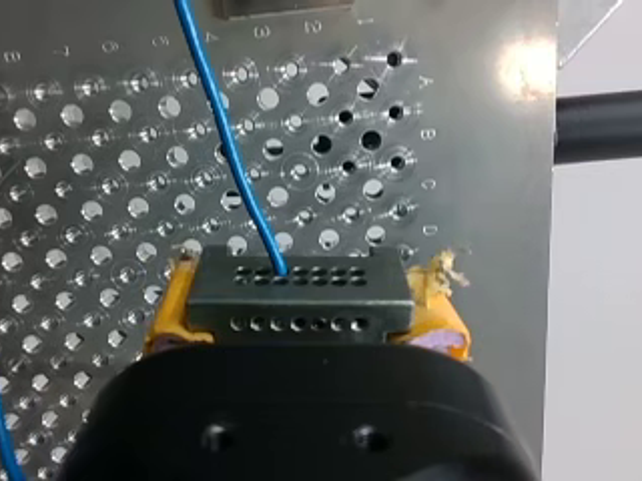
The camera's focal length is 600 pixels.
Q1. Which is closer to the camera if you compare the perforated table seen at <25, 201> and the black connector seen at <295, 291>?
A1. The black connector

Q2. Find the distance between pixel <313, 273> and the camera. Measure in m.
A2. 0.130 m

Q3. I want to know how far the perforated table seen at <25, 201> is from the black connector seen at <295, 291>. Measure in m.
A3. 0.178 m

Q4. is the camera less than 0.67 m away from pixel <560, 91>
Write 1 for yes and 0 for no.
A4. 1

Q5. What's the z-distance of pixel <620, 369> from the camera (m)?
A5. 0.344 m

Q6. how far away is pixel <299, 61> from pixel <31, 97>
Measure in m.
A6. 0.110 m

